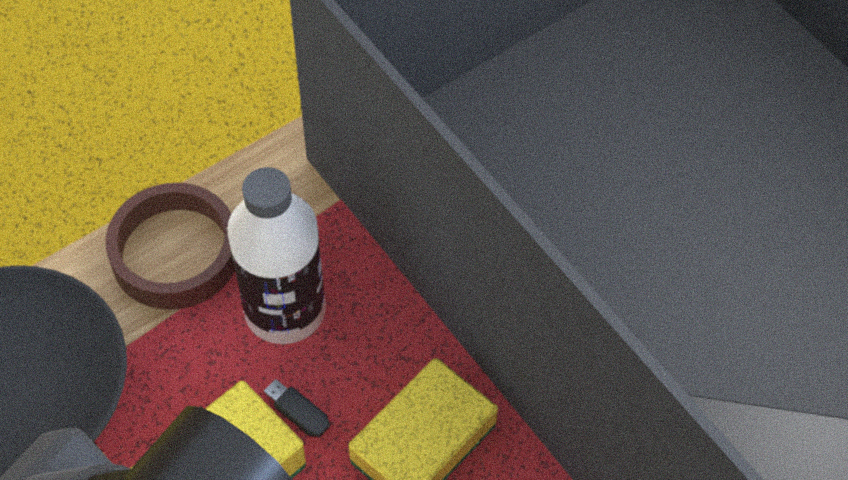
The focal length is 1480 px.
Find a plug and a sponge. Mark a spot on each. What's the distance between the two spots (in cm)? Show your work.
Plug: pixel (298, 409), depth ≈ 99.7 cm
Sponge: pixel (424, 428), depth ≈ 96.8 cm
Difference in the image plane ≈ 8.5 cm
Depth difference = 99.7 - 96.8 = 2.9 cm
Straight-line distance = sqrt(difference in the image plane^2 + depth difference^2) = sqrt(8.5^2 + 2.9^2) = 9.0 cm
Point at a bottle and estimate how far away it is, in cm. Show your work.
Position in the image: (277, 259)
Edges: (233, 260), (319, 250)
Size in the image = sqrt((319 - 233)^2 + (260 - 250)^2) = 87 px
Actual size ≈ 5.6 cm
Distance = focal length * actual size / size in the image = 1480 * 5.6 / 87 = 95.3 cm
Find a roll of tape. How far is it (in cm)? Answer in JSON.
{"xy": [151, 207], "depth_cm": 107.9}
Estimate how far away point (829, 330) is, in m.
1.041
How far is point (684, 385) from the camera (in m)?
1.017
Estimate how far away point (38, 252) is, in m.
1.797
